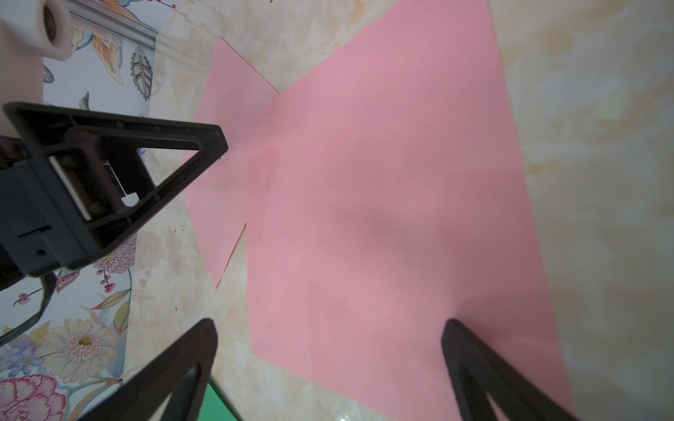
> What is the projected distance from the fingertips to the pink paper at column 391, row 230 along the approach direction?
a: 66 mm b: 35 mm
b: 35 mm
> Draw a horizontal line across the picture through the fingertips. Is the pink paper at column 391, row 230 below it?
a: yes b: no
b: no
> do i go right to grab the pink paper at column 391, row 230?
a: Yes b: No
a: Yes
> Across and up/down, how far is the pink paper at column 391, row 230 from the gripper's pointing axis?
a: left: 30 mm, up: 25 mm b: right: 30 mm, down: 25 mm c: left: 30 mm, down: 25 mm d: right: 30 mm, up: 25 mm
d: right: 30 mm, up: 25 mm
